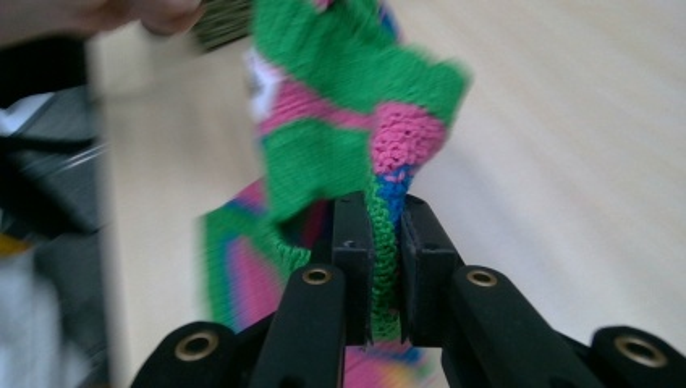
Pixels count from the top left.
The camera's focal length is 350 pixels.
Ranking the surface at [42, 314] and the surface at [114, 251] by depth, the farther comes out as the surface at [42, 314].
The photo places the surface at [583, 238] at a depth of 7.7 in.
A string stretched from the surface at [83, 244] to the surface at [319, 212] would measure 14.7 in.
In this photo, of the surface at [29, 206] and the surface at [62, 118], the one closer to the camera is the surface at [29, 206].
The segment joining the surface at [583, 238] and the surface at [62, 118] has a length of 70.7 in.
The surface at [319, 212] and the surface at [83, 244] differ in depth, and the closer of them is the surface at [319, 212].
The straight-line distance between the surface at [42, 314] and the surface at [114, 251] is 5.3 in.
